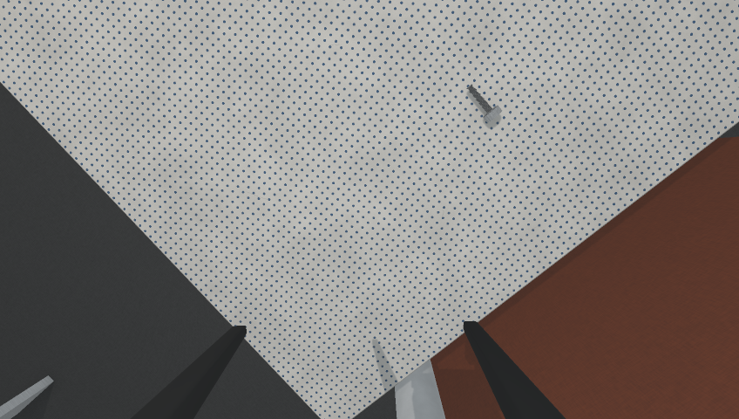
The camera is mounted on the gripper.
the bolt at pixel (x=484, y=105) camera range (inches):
14.5
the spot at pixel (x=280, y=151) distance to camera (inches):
15.4
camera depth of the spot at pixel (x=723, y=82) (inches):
14.5
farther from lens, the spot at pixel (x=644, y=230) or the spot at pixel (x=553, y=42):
spot at pixel (x=644, y=230)
